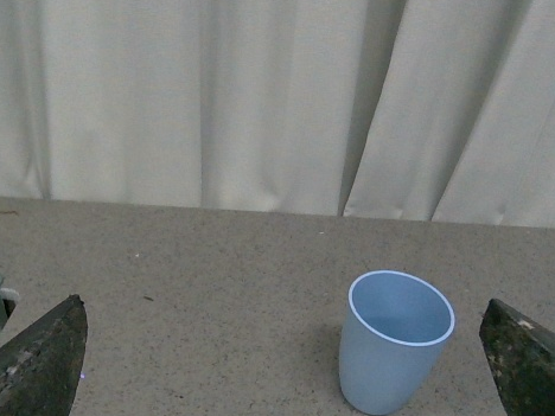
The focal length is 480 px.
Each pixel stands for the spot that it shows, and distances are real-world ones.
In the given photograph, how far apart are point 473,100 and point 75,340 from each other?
24.04 inches

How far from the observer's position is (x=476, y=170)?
2.078ft

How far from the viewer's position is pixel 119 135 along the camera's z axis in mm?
590

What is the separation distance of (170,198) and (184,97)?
14.6 centimetres

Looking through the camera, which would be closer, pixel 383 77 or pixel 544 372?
pixel 544 372

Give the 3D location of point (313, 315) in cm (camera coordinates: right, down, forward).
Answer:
(3.7, 11.2, 49.2)

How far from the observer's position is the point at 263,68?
562mm

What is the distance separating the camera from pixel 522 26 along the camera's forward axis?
20.99 inches

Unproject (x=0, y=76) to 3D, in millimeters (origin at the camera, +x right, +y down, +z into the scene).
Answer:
(-333, -159, 546)

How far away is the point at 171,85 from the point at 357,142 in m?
0.245

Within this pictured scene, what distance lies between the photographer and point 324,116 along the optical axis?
0.588m

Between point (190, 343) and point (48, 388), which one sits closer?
point (48, 388)

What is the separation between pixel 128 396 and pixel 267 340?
0.139 m

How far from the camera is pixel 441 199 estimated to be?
66.8 cm

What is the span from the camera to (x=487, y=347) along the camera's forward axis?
0.100 m

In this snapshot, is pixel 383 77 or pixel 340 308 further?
pixel 383 77

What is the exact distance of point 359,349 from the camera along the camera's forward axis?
357 millimetres

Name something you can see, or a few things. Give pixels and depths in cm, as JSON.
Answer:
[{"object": "blue cup", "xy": [393, 341], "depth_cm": 33.2}]
